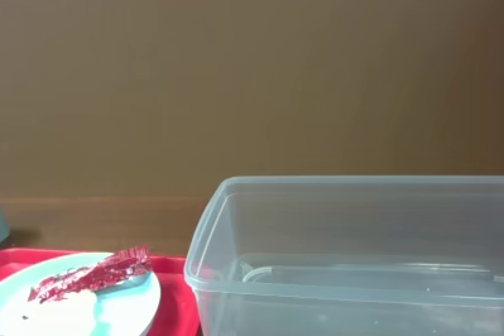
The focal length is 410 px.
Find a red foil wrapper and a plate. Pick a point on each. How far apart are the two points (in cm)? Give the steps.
Red foil wrapper: at (129, 264), depth ≈ 41.4 cm
Plate: at (129, 301), depth ≈ 40.0 cm
Gap across the image ≈ 3.4 cm
Depth gap = 41.4 - 40.0 = 1.4 cm
Total distance = √(gap across the image² + depth gap²) = √(3.4² + 1.4²) = 3.7 cm
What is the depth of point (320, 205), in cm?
40.4
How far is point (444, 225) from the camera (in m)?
0.389
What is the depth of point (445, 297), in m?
0.235
